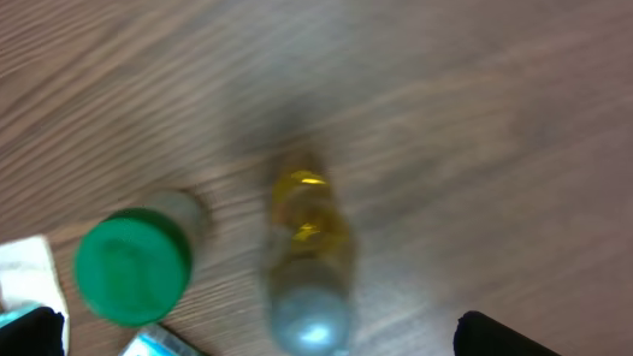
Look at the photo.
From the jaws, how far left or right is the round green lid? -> 3.0 inches to the left
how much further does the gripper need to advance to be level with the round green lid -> approximately 4.3 inches
